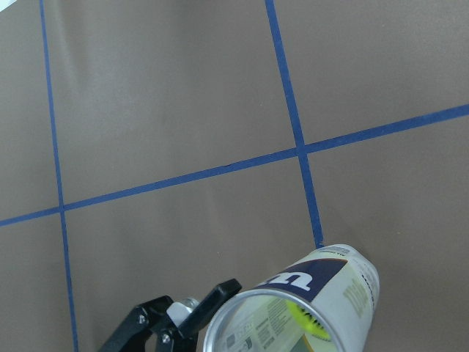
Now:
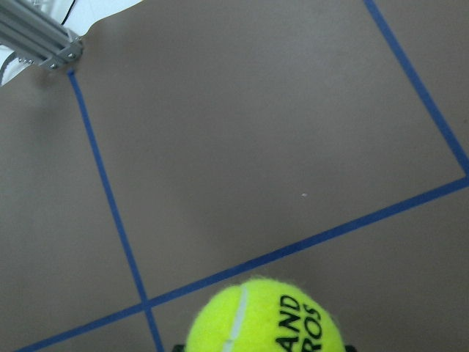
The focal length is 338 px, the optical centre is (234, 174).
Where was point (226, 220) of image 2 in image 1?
[428, 57]
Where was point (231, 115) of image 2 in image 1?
out of view
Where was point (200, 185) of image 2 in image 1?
[397, 14]
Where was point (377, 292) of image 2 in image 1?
out of view
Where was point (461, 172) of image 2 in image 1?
out of view
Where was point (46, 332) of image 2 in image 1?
[186, 166]
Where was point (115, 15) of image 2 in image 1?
out of view
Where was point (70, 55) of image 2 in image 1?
out of view
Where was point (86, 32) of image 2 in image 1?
out of view
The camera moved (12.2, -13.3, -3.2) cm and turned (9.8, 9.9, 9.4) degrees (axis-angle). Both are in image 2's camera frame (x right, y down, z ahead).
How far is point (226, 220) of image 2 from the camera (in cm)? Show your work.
Same point in image 1: (428, 57)
Lens distortion: small
Without the rotation = (428, 57) rotated by (-9.8, -9.9, -9.4) degrees = (336, 103)
Parallax in y = 103 - 220 = -117 px
Pixels from centre = 103 - 174 = -71 px
Depth = (focal length * move down - pixels from centre * move ahead) / parallax = (338 * (-13.3) - (-71) * (-3.2)) / (-117) = (-4495.4 - 227.2) / (-117) = -4722.6 / (-117) = 40.4 cm
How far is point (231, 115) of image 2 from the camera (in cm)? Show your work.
Same point in image 1: out of view, so can't triangulate
Estimated depth: about 42.1 cm
